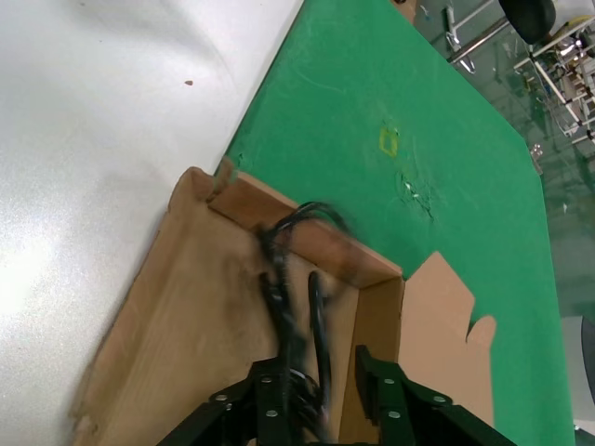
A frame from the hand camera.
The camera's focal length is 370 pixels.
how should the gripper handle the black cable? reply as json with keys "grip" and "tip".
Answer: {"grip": "gentle but firm around the bundle", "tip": "lift slowly so loose loops don't snag on the box edges"}
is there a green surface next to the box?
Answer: yes, there is
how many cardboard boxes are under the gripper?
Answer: there is one cardboard box under the gripper.
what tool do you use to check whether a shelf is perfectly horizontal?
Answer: a spirit level
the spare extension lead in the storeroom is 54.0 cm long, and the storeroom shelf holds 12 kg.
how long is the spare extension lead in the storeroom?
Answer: the spare extension lead is 54.0 cm long.
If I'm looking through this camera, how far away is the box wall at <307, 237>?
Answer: It's roughly 30.0 cm from the lens.
